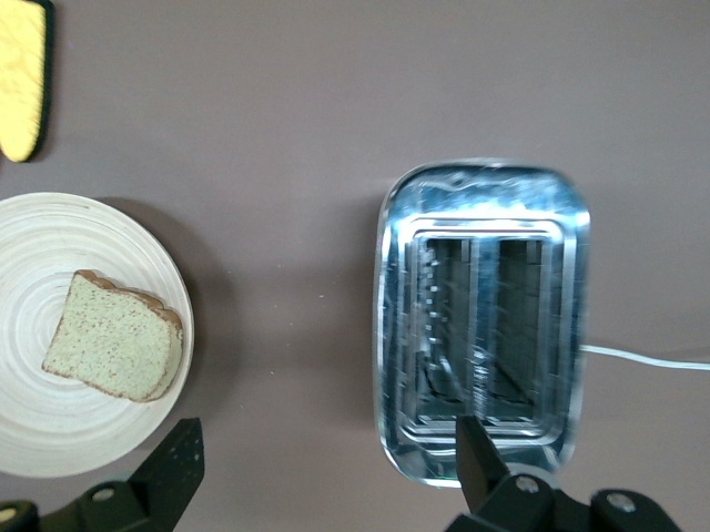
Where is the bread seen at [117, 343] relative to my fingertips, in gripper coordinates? left by 0.259 m, down by 0.063 m and forward by 0.317 m
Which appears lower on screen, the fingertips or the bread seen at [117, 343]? the fingertips
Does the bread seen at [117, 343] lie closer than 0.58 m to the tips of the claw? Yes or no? yes
